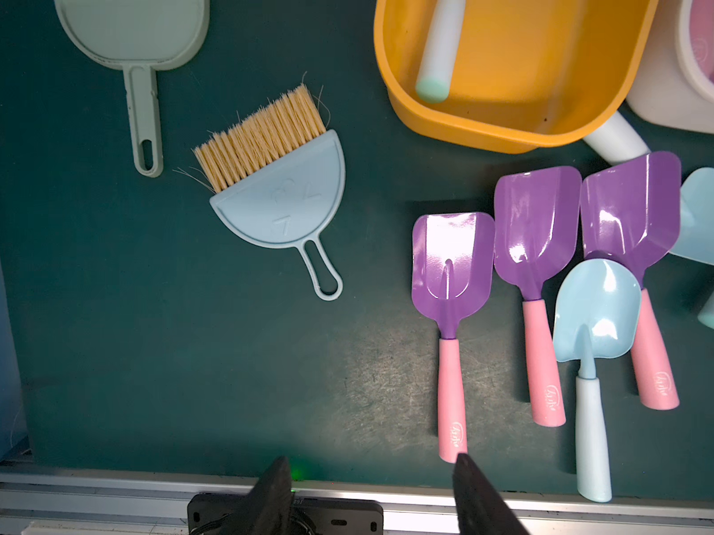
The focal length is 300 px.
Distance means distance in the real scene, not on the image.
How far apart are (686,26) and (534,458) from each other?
327mm

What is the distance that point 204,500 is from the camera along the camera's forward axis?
29.5 centimetres

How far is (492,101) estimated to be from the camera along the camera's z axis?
0.247m

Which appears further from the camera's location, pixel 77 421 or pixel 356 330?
pixel 77 421

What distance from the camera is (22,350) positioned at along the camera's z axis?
307 millimetres

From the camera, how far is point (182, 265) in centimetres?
28.4

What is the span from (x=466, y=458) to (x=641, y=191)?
25.7 centimetres

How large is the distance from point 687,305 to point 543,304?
136mm

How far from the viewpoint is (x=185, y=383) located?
0.297 meters

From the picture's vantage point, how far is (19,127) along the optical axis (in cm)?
28.2

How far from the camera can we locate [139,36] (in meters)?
0.256

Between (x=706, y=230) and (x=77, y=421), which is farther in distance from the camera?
(x=77, y=421)

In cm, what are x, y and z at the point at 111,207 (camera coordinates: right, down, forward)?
(-21.9, -5.0, 28.4)

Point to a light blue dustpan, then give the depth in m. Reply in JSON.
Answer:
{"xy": [138, 31], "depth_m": 0.256}

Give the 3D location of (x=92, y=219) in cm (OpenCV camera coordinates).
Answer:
(-23.8, -4.0, 28.7)

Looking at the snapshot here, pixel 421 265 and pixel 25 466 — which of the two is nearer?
pixel 421 265

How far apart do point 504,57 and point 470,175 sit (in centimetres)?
8.7

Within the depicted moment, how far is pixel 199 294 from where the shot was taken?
0.286 meters
